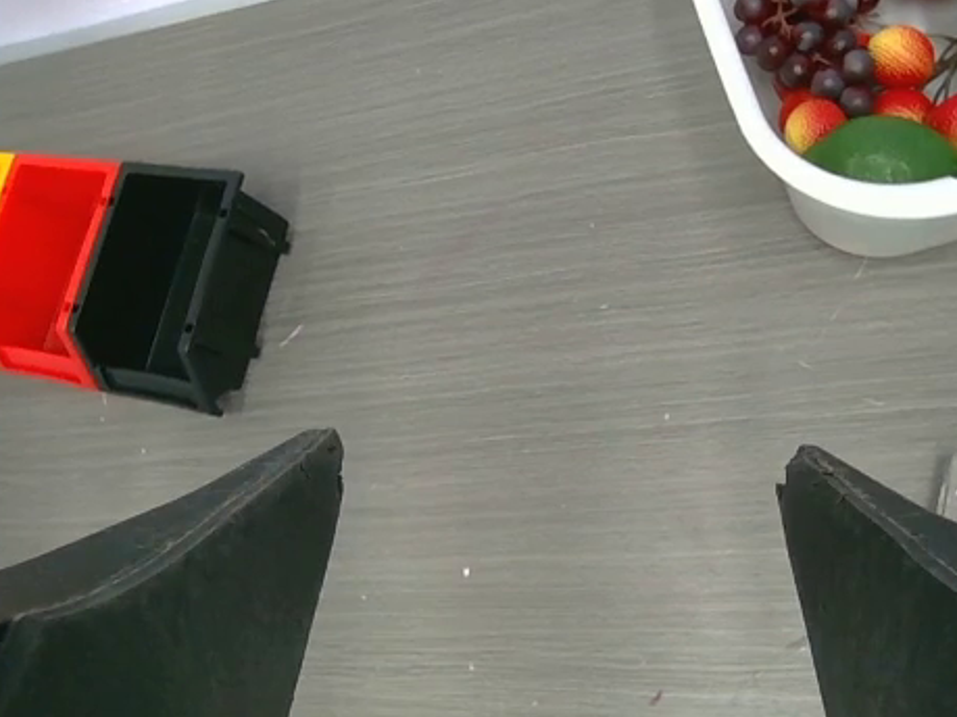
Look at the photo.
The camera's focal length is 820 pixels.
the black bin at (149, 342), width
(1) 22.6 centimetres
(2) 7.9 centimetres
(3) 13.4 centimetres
3
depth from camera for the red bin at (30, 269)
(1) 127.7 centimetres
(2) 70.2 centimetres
2
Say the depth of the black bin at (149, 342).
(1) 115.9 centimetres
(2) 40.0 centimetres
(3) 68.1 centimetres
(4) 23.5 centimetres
3
